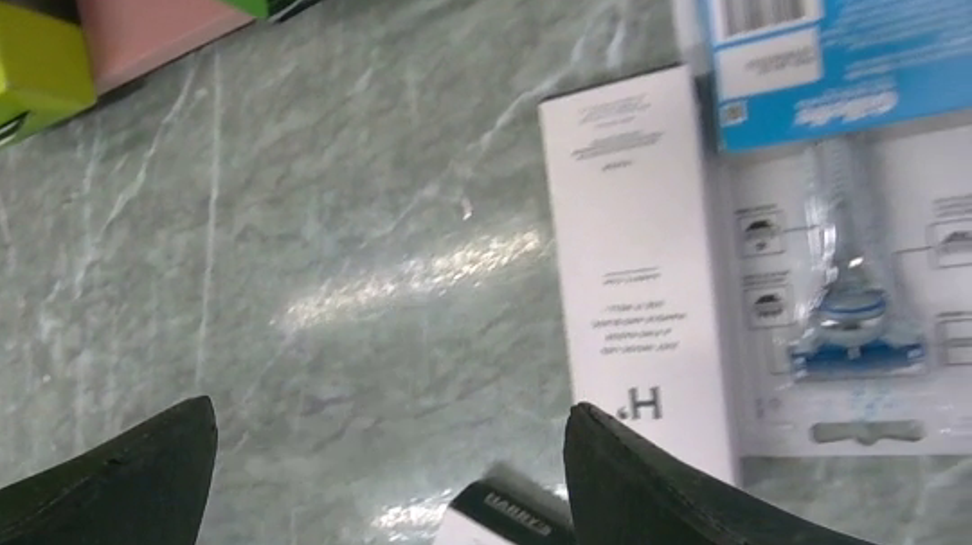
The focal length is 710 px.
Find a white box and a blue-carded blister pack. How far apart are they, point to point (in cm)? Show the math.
White box: at (621, 142), depth ~ 26.1 cm
Blue-carded blister pack: at (837, 22), depth ~ 23.7 cm
Difference across the image ~ 7.6 cm
Depth difference = 26.1 - 23.7 = 2.4 cm
Total distance = sqrt(difference across the image**2 + depth difference**2) = sqrt(7.6**2 + 2.4**2) = 8.0 cm
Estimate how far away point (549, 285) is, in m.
0.315
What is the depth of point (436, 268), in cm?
34.0
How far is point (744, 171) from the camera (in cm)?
27.2
